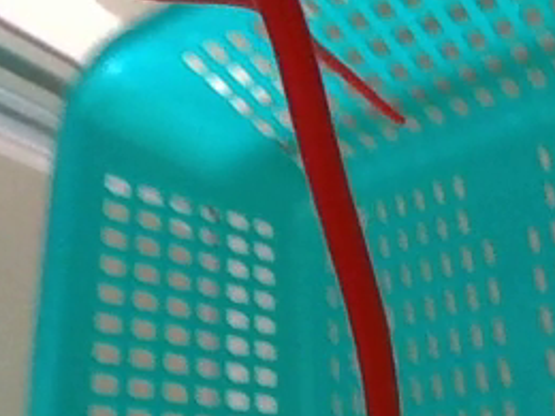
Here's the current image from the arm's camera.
How far is pixel x=451, y=237 from me, looking through this camera?
(A) 57.9 cm (B) 105.4 cm (C) 191.6 cm (D) 31.8 cm
=> D
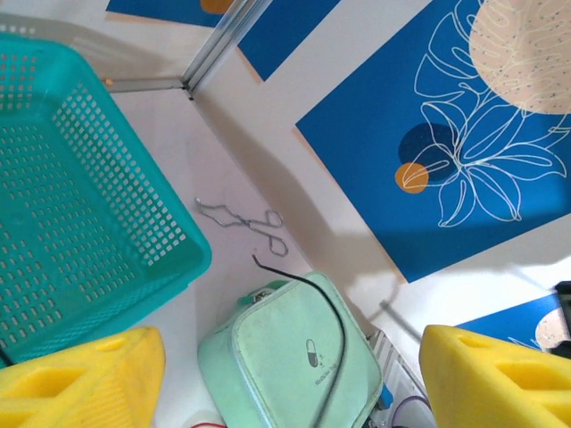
How far is pixel x=134, y=31 from me, looking through this camera?
(A) 57.4 cm (B) 23.8 cm (C) 36.9 cm (D) 89.1 cm
=> A
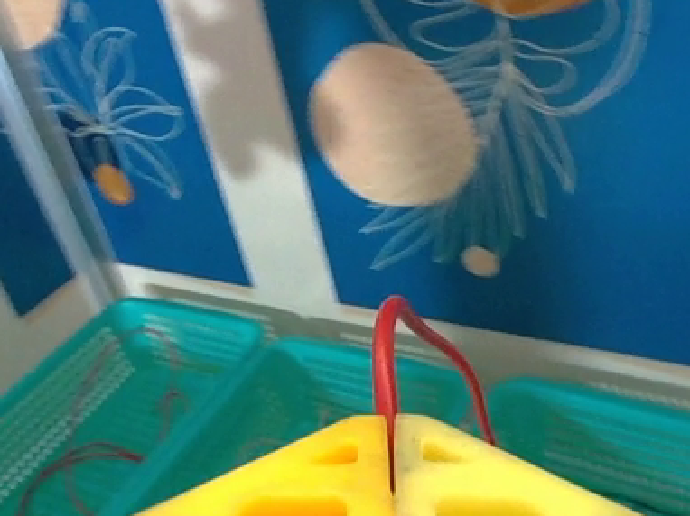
How far is pixel x=167, y=76 from me, looking through this camera?
(A) 39.2 cm (B) 77.2 cm (C) 10.1 cm (D) 19.9 cm
=> B
